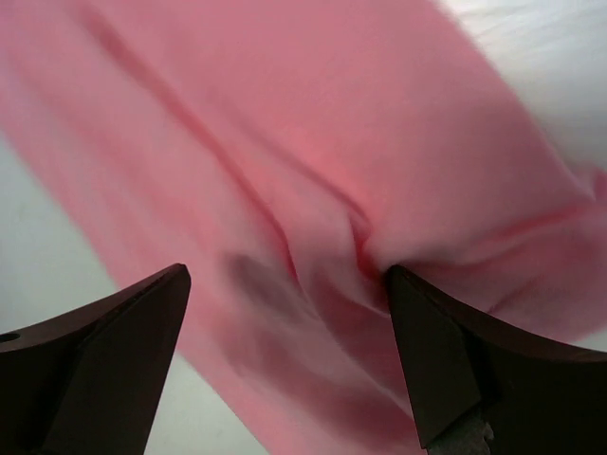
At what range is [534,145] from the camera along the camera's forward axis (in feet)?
0.36

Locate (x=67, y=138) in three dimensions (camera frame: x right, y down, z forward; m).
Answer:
(-0.128, -0.051, 0.199)

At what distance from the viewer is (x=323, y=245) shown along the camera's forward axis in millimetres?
142

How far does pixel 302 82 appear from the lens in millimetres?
132

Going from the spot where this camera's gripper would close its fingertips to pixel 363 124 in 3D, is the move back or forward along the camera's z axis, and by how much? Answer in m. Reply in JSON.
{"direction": "back", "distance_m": 0.021}

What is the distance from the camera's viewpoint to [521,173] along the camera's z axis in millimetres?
113

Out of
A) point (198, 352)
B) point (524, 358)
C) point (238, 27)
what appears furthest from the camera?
point (198, 352)

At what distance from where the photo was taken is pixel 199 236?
0.18 meters

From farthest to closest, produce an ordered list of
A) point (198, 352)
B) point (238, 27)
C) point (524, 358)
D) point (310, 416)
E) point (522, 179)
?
point (198, 352)
point (310, 416)
point (238, 27)
point (522, 179)
point (524, 358)

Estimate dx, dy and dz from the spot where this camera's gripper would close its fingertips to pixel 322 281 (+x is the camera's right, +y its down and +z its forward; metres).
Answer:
(0.014, 0.003, 0.001)

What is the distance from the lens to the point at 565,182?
0.358ft

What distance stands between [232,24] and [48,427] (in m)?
0.14

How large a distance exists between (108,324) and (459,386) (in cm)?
8.4

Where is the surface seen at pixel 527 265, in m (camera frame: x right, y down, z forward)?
(0.073, 0.011, 0.120)

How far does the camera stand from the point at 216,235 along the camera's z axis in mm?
172

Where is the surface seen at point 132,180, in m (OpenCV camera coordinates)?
(-0.087, -0.027, 0.188)

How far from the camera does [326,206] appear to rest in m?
0.14

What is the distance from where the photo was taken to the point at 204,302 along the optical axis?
19.7cm

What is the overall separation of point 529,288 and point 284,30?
0.12m

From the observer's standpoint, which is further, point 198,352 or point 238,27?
point 198,352

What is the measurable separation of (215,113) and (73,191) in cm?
11.8

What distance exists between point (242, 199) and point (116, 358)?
0.272 ft

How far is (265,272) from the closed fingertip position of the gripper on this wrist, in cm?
1.7

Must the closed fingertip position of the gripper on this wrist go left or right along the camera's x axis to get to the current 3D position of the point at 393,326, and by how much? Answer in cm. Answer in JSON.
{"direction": "right", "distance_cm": 4.2}

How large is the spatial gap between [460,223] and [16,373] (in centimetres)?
11.9

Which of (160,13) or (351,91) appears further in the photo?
(160,13)

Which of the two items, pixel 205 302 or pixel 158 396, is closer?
pixel 158 396
